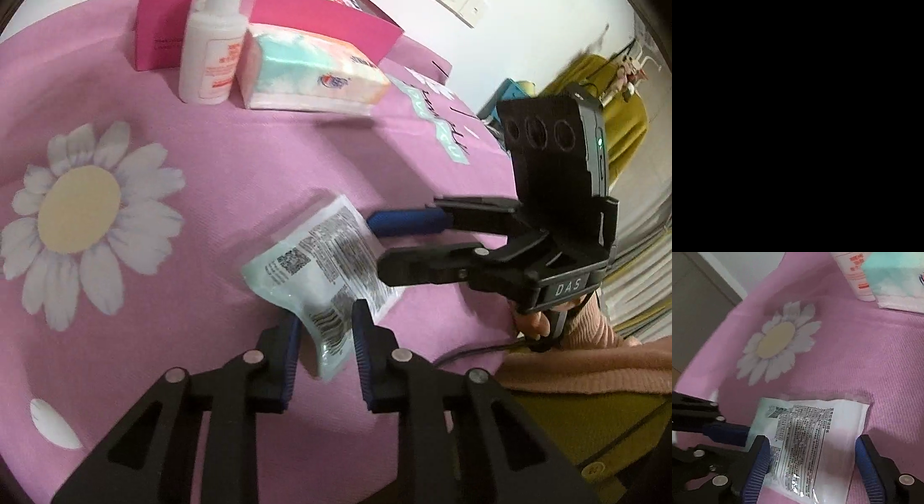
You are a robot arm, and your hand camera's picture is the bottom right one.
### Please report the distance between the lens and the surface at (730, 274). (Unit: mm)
About 1283 millimetres

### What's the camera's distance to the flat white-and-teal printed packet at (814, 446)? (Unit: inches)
About 5 inches

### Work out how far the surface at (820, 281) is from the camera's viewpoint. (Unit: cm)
About 29 centimetres

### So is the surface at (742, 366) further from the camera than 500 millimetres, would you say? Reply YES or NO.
NO

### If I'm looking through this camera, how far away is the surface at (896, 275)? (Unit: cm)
About 13 centimetres

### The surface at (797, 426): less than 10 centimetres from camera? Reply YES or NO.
NO

